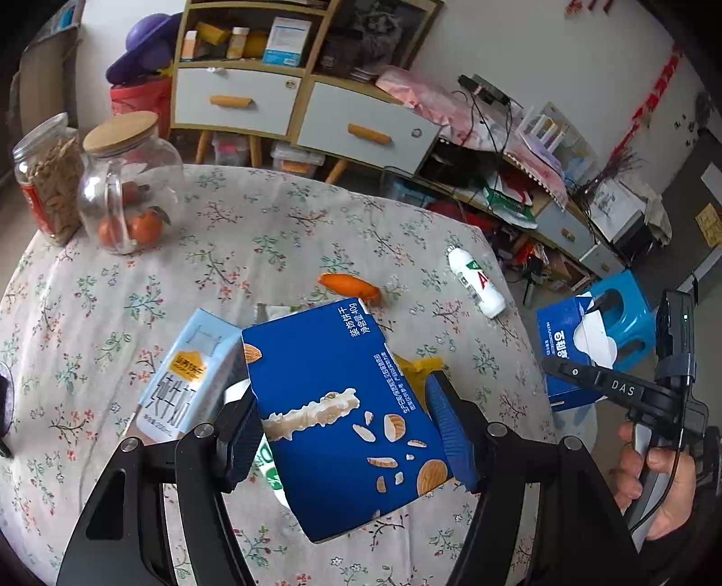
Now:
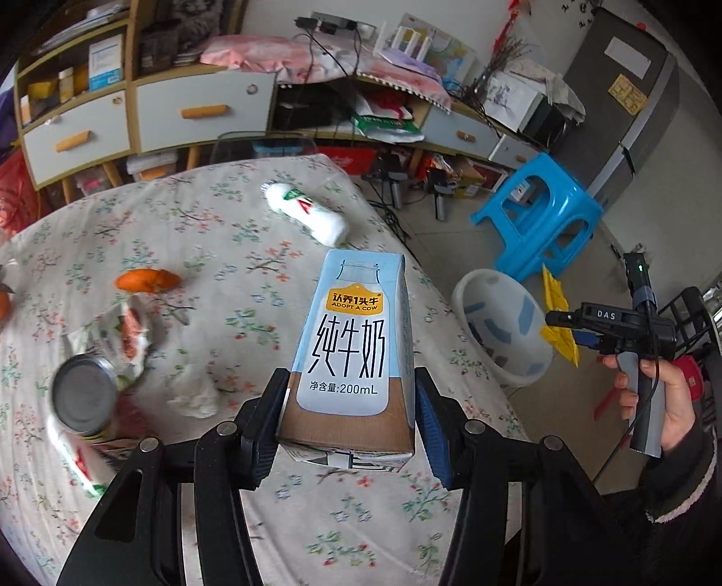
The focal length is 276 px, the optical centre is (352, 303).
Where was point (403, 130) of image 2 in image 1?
[522, 215]
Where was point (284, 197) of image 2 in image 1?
[467, 265]
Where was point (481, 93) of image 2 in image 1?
[590, 195]
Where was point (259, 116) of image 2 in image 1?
[413, 158]
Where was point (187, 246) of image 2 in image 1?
[386, 273]
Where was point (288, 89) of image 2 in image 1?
[445, 144]
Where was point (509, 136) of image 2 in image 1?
[603, 244]
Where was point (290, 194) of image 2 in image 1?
[472, 264]
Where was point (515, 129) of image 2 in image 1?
[609, 239]
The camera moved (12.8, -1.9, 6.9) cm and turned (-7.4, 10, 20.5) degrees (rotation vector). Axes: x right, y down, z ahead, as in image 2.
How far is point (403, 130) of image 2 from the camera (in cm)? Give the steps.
In image 1: (522, 215)
Lens distortion: too large to triangulate
Depth by eye ≈ 75.9 cm
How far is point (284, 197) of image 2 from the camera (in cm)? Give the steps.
In image 1: (467, 265)
Lens distortion: too large to triangulate
Depth by eye ≈ 27.1 cm
